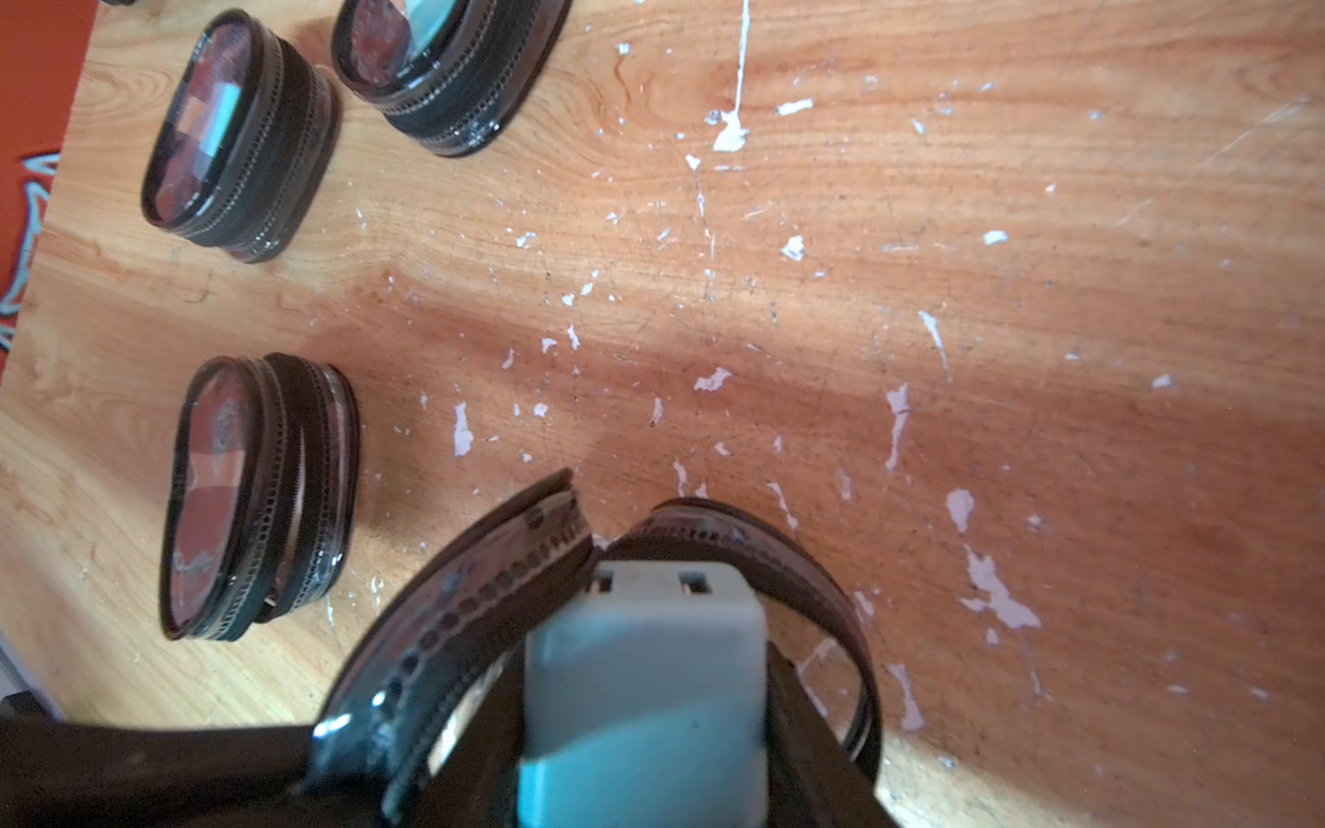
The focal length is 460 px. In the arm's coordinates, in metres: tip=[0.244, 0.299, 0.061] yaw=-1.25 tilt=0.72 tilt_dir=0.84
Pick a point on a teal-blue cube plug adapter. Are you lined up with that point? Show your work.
Teal-blue cube plug adapter: at (646, 646)
Where the gripper would land if lowered vertically: (651, 668)
Gap right in the image ≈ 0.008 m
Gap up in the image ≈ 0.012 m
Image right, in the arm's axes = (cos(yaw), sin(yaw)) = (cos(-1.25), sin(-1.25)) = (0.315, -0.949)
Image up, in the arm's axes = (-sin(yaw), cos(yaw)) = (0.949, 0.315)
Move = gap right × image right + gap up × image up = 0.008 × (0.315, -0.949) + 0.012 × (0.949, 0.315) = (0.014, -0.004) m
Target = tip + move = (0.244, 0.299) + (0.014, -0.004) = (0.258, 0.295) m
Length of the move = √(0.014² + (-0.004)²) = 0.015 m
Lined up (within 0.02 m)? 0.015 < 0.02, so yes
